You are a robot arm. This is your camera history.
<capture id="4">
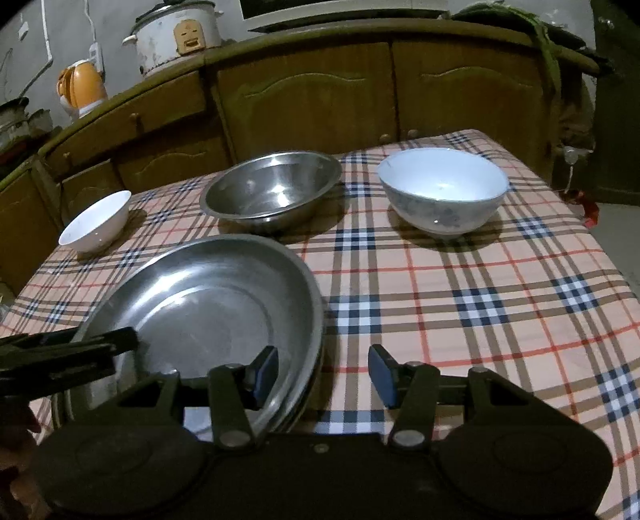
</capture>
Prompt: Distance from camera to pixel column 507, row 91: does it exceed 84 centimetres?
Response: Nope

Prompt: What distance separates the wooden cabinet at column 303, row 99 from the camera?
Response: About 53.4 centimetres

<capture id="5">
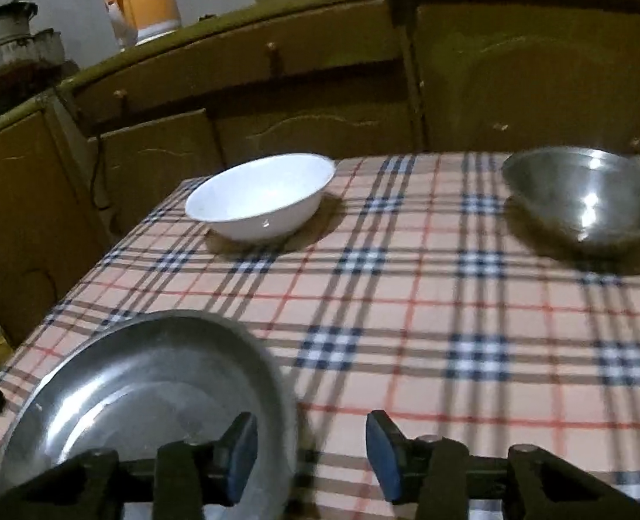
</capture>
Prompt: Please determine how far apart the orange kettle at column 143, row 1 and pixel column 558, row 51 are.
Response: About 82.7 centimetres

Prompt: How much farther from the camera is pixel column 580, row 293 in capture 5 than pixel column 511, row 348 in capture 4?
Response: 10.8 centimetres

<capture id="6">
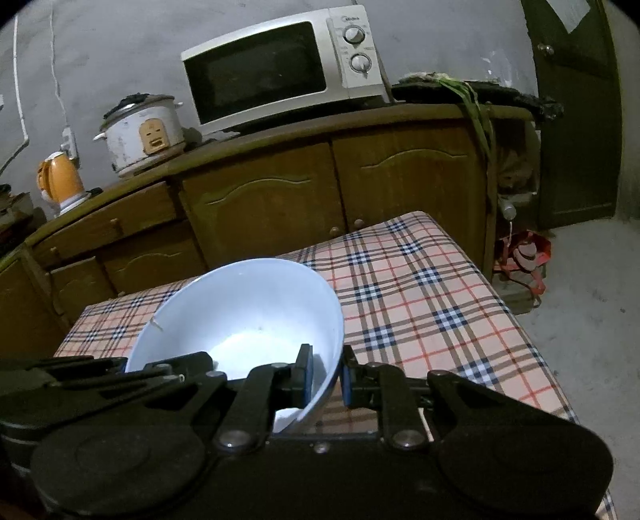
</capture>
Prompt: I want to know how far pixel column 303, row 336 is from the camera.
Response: About 17.0 centimetres

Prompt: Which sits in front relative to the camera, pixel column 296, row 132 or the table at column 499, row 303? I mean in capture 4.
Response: The table at column 499, row 303

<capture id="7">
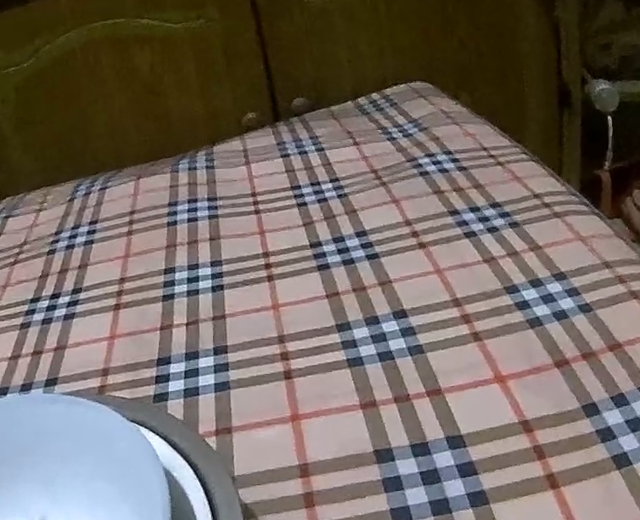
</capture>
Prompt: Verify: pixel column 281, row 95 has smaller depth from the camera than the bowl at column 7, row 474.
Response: Nope

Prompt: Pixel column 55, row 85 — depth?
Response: About 69.7 centimetres

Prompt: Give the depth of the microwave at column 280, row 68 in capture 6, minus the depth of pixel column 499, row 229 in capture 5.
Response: 19.2 centimetres

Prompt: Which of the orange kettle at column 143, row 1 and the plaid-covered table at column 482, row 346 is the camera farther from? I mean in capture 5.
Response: The orange kettle

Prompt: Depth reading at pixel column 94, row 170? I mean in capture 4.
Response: About 66.9 centimetres

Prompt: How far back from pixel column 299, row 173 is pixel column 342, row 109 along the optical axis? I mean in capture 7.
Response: About 15.9 centimetres

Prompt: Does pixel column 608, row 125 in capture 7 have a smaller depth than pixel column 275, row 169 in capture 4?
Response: Nope

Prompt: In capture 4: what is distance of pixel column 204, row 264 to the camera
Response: About 23.3 centimetres

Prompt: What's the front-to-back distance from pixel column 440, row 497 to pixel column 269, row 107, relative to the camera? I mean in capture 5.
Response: About 68.0 centimetres

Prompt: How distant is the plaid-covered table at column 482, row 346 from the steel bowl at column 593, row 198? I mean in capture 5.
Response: About 22.6 centimetres

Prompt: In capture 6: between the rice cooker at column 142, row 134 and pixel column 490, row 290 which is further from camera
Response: The rice cooker at column 142, row 134

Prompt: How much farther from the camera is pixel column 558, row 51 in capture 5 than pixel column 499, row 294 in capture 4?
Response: 30.8 centimetres

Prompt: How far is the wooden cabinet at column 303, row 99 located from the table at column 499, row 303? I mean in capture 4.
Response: About 54.0 centimetres

